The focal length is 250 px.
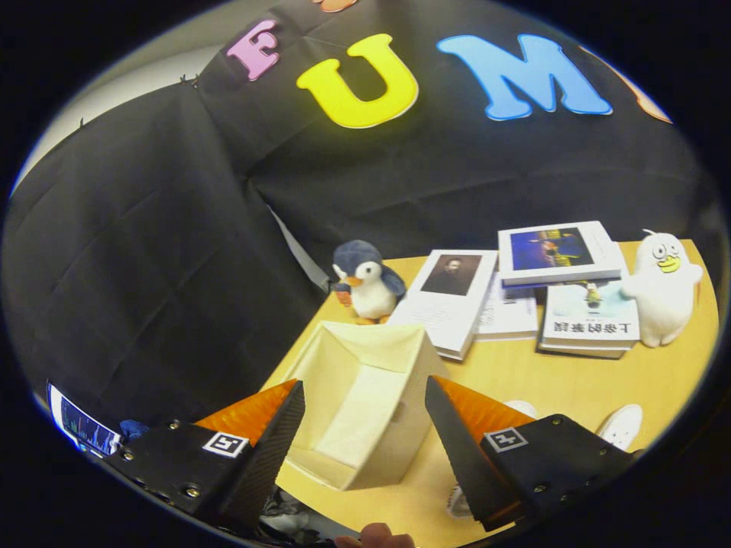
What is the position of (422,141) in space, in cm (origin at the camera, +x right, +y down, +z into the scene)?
(15.0, -39.8, 55.3)

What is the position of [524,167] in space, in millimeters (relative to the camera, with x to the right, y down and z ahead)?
(382, -299, 462)

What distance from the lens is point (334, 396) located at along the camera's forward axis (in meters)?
0.423

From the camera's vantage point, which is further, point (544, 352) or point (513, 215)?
point (513, 215)

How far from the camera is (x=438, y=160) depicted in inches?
22.65

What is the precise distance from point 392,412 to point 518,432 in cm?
19.1

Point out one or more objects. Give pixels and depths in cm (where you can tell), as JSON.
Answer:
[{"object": "plush penguin", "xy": [367, 281], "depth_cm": 51.5}, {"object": "wooden table", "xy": [555, 380], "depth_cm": 27.4}, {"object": "white plush duck", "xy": [661, 285]}]

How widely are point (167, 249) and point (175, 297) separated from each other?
0.677 feet

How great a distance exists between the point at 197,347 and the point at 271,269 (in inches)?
19.81

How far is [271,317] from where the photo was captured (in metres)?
1.026

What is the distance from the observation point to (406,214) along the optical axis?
750 mm

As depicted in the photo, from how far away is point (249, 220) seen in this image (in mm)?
981

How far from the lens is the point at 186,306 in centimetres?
73.6

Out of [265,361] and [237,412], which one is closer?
[237,412]

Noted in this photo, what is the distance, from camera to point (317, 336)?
1.364 feet

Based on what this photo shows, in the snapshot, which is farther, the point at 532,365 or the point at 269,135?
the point at 269,135

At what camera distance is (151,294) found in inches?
24.79

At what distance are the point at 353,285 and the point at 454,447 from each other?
0.448 meters
